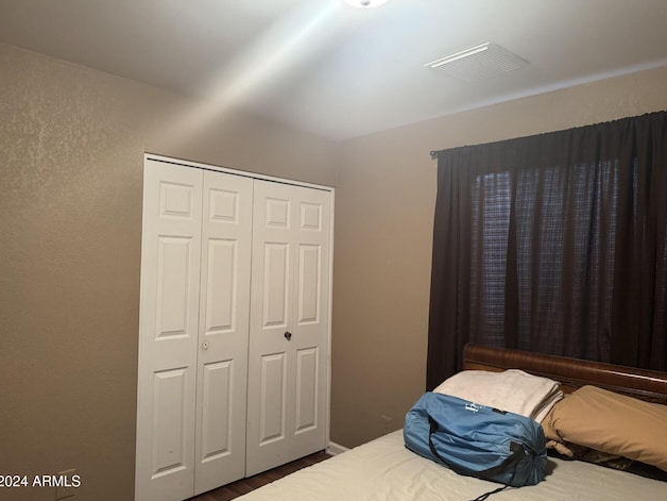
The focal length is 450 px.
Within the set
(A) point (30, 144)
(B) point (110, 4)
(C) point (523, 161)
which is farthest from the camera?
(C) point (523, 161)

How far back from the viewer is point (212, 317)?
294cm

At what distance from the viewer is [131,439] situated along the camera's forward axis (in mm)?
2557

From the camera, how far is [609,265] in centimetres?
230

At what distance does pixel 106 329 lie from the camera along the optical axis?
2.46 m

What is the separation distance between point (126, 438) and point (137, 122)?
5.91 feet

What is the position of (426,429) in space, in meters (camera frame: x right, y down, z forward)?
(0.42, 0.81, 2.04)

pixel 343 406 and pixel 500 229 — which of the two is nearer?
pixel 500 229

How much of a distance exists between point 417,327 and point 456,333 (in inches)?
13.9

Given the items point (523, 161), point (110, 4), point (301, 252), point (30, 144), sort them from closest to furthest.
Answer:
1. point (110, 4)
2. point (30, 144)
3. point (523, 161)
4. point (301, 252)

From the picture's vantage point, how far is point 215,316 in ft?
9.69

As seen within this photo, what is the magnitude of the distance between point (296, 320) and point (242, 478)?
1.14m

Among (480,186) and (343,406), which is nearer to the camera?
(480,186)

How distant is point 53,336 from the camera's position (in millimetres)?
2280

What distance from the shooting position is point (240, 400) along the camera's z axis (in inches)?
121

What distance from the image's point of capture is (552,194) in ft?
8.21

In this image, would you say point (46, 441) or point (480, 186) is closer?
point (46, 441)

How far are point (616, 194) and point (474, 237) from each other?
796 mm

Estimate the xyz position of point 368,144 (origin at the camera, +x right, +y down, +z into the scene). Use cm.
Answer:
(27, -83, 350)

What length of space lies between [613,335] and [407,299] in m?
1.30

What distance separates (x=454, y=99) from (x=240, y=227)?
1604 millimetres

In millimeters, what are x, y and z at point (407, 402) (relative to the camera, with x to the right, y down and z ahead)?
(521, 1073, 3165)

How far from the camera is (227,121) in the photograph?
2973 millimetres
